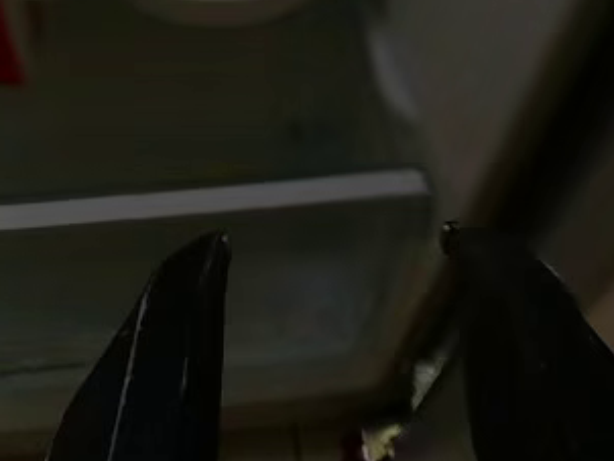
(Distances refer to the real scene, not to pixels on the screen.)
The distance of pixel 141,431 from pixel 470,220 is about 10 inches.
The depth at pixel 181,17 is 13 inches.
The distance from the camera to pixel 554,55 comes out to 9 inches.
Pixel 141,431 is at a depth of 3 inches.
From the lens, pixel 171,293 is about 4 inches away.
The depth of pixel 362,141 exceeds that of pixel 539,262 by 12 inches.
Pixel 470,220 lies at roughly 12 inches from the camera.
